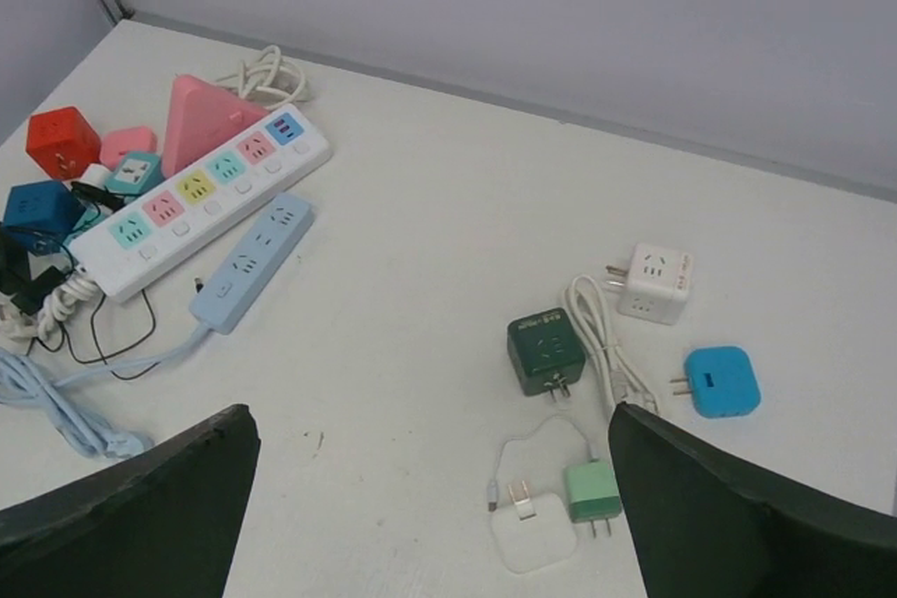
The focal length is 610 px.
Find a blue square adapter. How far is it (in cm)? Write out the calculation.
Position in the image: (717, 366)
Opposite edges: (712, 347), (731, 417)
Size in the image = √((731 − 712)² + (417 − 347)²) = 73 px
Physical size ≈ 6.7 cm
Distance from the camera = focal length × physical size ÷ size in the image = 610 × 6.7 ÷ 73 = 56.0 cm
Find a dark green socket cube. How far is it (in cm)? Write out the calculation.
Position in the image: (545, 348)
Opposite edges: (533, 314), (558, 388)
Size in the image = √((558 − 533)² + (388 − 314)²) = 78 px
Physical size ≈ 7.2 cm
Distance from the camera = focal length × physical size ÷ size in the image = 610 × 7.2 ÷ 78 = 56.3 cm
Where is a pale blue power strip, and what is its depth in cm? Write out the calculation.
Position in the image: (241, 278)
Opposite edges: (206, 324), (299, 198)
Size in the image = √((299 − 206)² + (324 − 198)²) = 157 px
Physical size ≈ 17.2 cm
Distance from the camera = focal length × physical size ÷ size in the image = 610 × 17.2 ÷ 157 = 66.8 cm
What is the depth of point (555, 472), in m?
0.539
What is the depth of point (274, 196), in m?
0.699
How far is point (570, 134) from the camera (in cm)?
71.5
